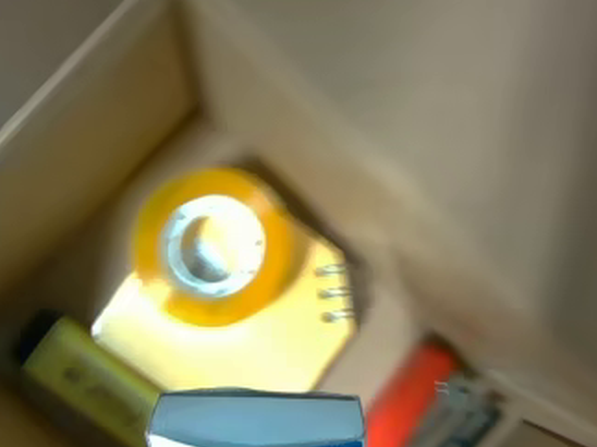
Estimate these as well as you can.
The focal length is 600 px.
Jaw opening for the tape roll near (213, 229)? 0.055 m
